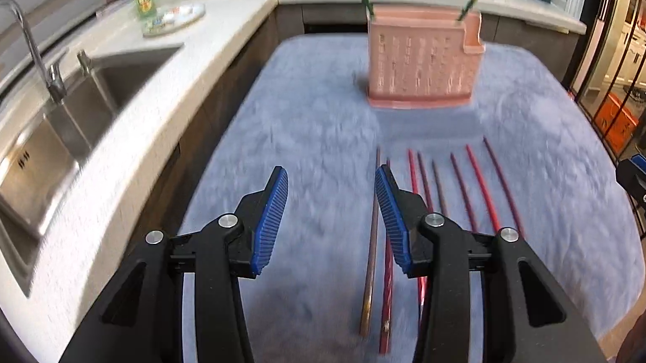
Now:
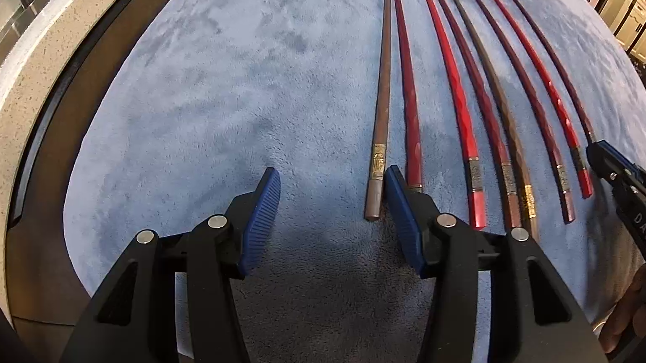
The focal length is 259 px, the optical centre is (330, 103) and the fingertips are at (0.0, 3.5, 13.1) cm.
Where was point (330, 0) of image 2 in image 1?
[339, 185]
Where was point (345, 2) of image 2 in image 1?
[350, 187]
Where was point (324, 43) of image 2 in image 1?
[335, 230]
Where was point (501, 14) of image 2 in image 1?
[472, 173]
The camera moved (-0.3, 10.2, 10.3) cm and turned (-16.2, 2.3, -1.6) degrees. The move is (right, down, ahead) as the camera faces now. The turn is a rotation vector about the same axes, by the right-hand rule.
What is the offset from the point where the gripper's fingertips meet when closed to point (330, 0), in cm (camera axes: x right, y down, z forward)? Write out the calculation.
Match in image 1: (339, 185)
Lens distortion: too large to triangulate
Depth ≈ 21.4 cm
Right of the camera ≈ 0.0 cm
Down from the camera ≈ -9.0 cm
From the fingertips = (right, down, depth) - fingertips = (0.0, -9.0, 21.4) - (0.0, 3.5, 13.1) = (0.0, -12.5, 8.3) cm
Between the fingers? no
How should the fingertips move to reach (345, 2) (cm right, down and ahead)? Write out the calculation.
Match in image 1: (350, 187)
Lens distortion: too large to triangulate
Depth ≈ 21.2 cm
Right of the camera ≈ 1.3 cm
Down from the camera ≈ -8.8 cm
From the fingertips = (right, down, depth) - fingertips = (1.3, -8.8, 21.2) - (0.0, 3.5, 13.1) = (1.3, -12.3, 8.1) cm
Between the fingers? no
